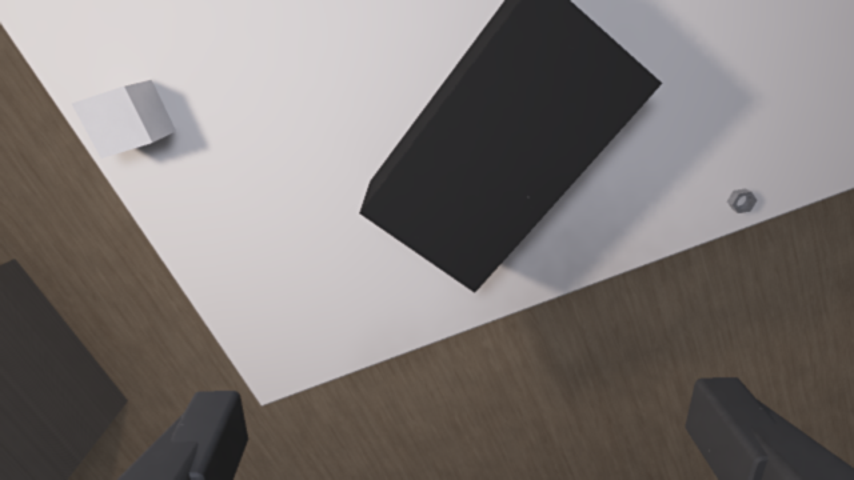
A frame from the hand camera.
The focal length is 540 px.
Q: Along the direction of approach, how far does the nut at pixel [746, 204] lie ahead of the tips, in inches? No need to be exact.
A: About 11 in.
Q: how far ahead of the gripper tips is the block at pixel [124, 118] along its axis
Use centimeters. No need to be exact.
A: About 27 cm.
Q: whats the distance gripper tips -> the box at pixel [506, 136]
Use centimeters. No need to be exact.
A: About 23 cm.
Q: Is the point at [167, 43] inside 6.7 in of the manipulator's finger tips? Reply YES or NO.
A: NO.
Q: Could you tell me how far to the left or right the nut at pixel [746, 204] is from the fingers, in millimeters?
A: Right: 241 mm.
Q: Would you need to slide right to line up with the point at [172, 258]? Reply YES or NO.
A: NO.
